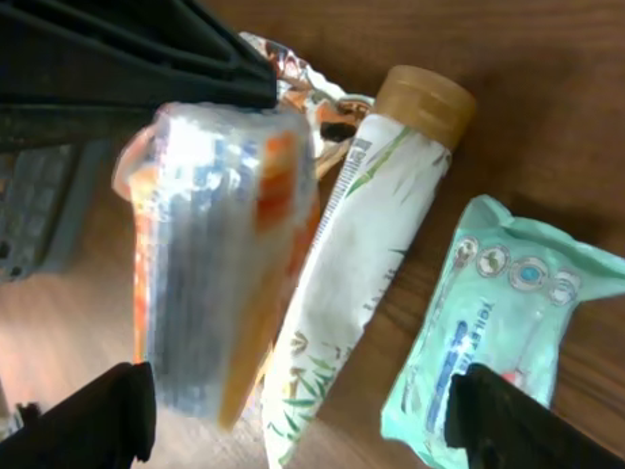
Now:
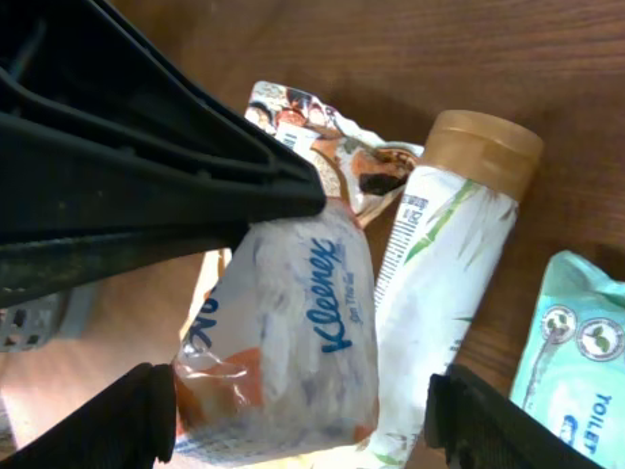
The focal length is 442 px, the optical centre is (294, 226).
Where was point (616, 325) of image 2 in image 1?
[505, 250]
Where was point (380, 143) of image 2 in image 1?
[342, 95]
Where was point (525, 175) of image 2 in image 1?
[456, 127]
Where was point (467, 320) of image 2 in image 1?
[401, 253]
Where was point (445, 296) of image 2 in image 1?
[381, 228]
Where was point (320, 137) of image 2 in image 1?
[292, 88]
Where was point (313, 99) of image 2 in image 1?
[289, 53]
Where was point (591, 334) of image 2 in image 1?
[487, 256]
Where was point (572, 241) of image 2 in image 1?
[494, 190]
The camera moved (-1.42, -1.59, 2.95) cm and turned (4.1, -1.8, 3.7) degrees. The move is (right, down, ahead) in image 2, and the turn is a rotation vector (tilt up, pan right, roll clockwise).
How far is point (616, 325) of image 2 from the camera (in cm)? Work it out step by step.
Same point in image 1: (505, 250)
Lens distortion: small
Without the rotation = (505, 250) rotated by (-4.1, 1.8, -3.7) degrees = (526, 268)
Disparity in x = 526 - 616 = -90 px
Pixels from centre = 526 - 294 = 232 px
Depth = (focal length * move right - pixels from centre * move ahead) / disparity = (442 * (-1.42) - 232 * 2.95) / (-90) = (-627.64 - 684.4) / (-90) = -1312.04 / (-90) = 14.6 cm
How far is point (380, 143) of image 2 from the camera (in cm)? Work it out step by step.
Same point in image 1: (342, 95)
Lens distortion: small
Without the rotation = (342, 95) rotated by (-4.1, 1.8, -3.7) degrees = (348, 125)
Disparity in x = 348 - 380 = -32 px
Pixels from centre = 348 - 294 = 54 px
Depth = (focal length * move right - pixels from centre * move ahead) / disparity = (442 * (-1.42) - 54 * 2.95) / (-32) = (-627.64 - 159.3) / (-32) = -786.94 / (-32) = 24.6 cm
